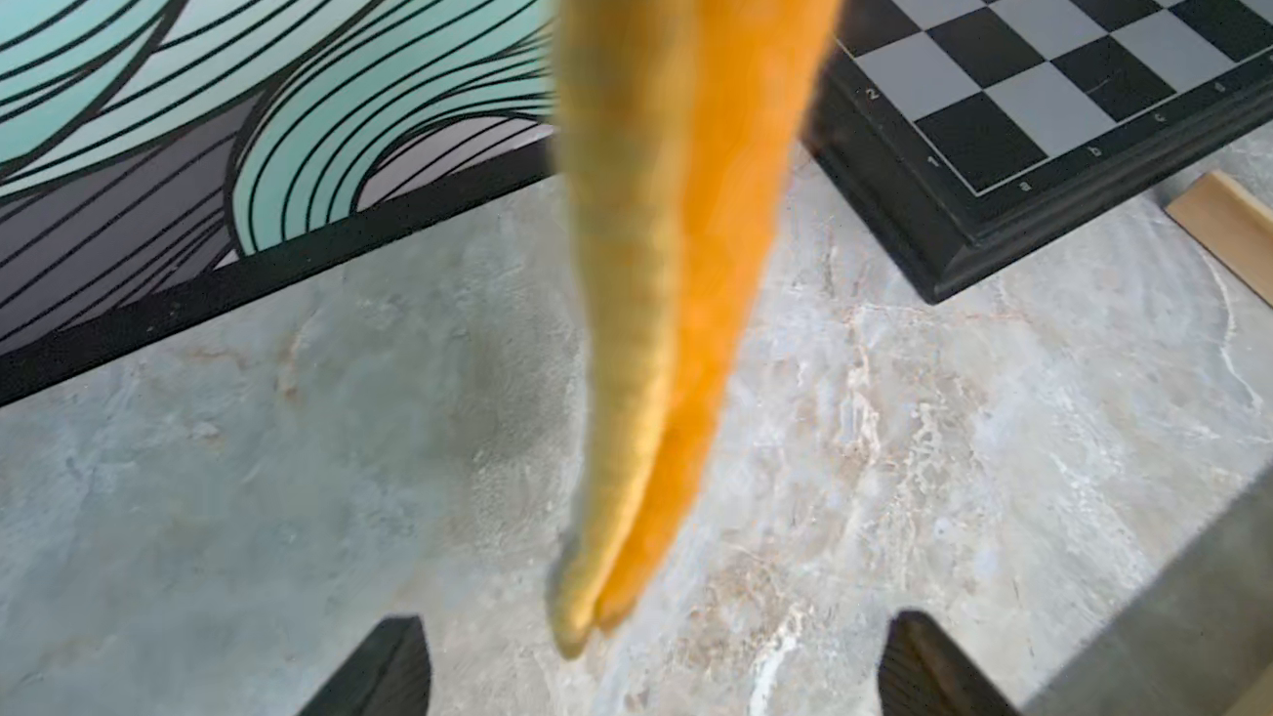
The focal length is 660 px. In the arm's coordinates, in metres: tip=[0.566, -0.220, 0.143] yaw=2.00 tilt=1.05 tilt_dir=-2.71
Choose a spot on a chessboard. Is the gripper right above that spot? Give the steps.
Chessboard: at (1055, 56)
Going straight down, the gripper lands at: (647, 687)
Error right in the image ~ 0.185 m
Error up in the image ~ 0.229 m
Image right, in the arm's axes = (cos(yaw), sin(yaw)) = (cos(2.00), sin(2.00)) = (-0.416, 0.909)
Image up, in the arm's axes = (-sin(yaw), cos(yaw)) = (-0.909, -0.416)
Move = error right * image right + error up * image up = 0.185 * (-0.416, 0.909) + 0.229 * (-0.909, -0.416) = (-0.285, 0.073) m
New position = tip + move = (0.566, -0.220) + (-0.285, 0.073) = (0.281, -0.147) m
Distance to move = sqrt((-0.285)**2 + 0.073**2) = 0.294 m
Lined up (within 0.02 m)? 0.294 >= 0.02, so no
